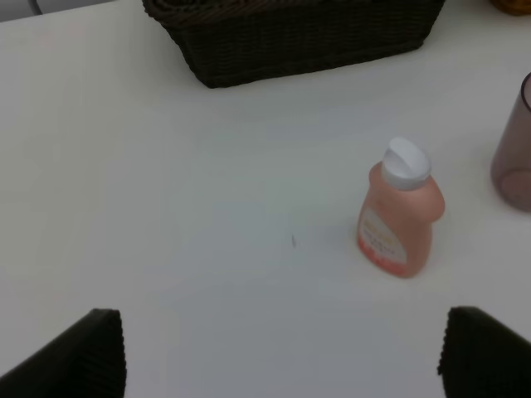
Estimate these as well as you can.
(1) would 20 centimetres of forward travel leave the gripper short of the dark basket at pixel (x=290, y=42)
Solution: Yes
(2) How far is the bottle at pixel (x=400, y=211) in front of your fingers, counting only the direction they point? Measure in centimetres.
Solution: 18 centimetres
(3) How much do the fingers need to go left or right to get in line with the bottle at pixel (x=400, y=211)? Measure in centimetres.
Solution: Right by 8 centimetres
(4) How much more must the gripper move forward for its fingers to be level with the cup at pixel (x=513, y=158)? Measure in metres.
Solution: 0.24 metres
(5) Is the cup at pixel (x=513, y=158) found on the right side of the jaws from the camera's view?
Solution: Yes
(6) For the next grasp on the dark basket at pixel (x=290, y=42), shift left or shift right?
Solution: Right
